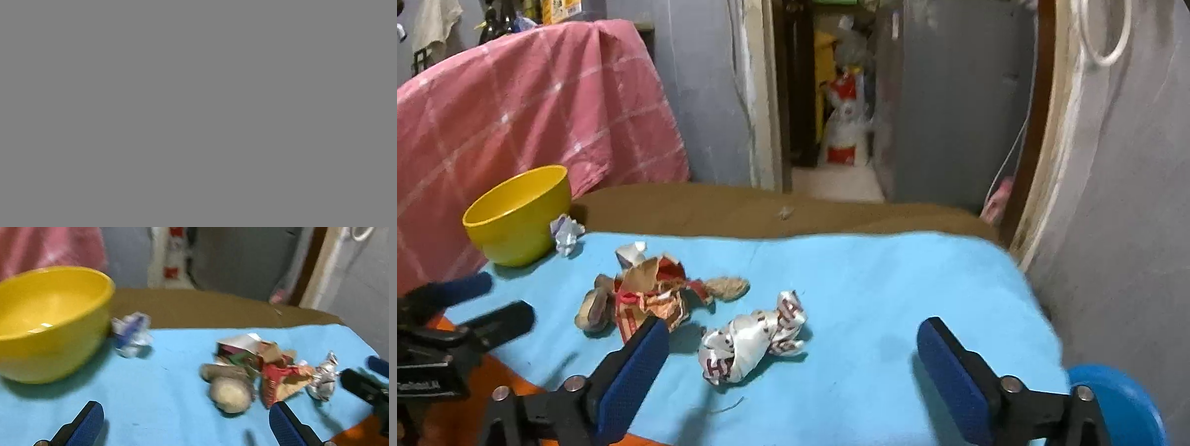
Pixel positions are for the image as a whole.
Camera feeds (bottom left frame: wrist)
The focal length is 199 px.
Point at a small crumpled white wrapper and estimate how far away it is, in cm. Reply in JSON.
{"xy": [133, 338], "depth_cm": 15.7}
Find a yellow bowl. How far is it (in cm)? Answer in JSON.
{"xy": [42, 322], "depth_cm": 17.5}
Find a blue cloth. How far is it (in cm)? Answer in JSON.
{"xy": [151, 419], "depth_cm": 13.1}
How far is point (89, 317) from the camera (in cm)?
11.9
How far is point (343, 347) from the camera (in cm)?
21.0
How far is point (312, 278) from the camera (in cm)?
73.7
